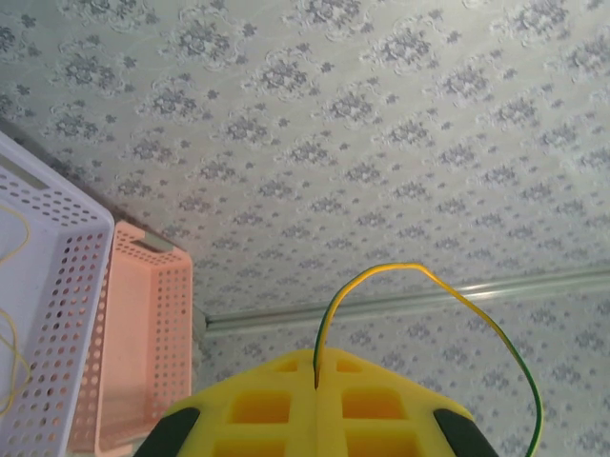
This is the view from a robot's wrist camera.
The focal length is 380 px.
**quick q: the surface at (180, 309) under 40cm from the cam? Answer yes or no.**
no

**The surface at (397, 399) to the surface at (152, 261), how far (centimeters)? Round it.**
67

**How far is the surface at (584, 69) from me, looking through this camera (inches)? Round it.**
16

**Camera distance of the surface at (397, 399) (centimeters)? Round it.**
7

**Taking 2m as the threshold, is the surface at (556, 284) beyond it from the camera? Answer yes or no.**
no

